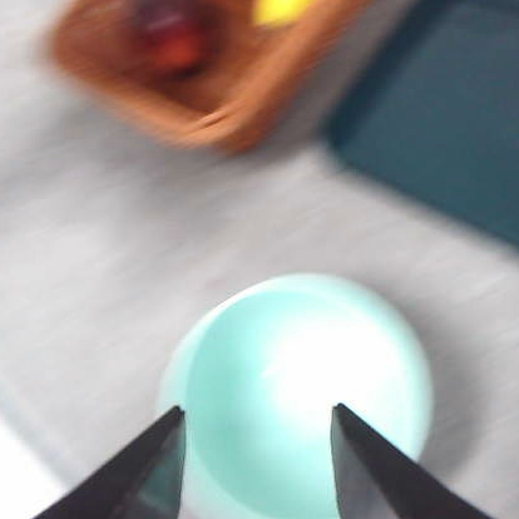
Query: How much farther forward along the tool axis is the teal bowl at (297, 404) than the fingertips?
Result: 163 mm.
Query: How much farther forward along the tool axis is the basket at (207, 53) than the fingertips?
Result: 343 mm.
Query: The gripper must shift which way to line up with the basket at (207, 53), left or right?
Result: Left.
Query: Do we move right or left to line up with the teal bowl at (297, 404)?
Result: Right.
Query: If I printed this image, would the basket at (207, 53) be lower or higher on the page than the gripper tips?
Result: Higher.
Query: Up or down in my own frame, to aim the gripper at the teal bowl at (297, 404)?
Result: Down.
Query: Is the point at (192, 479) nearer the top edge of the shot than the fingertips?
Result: No.
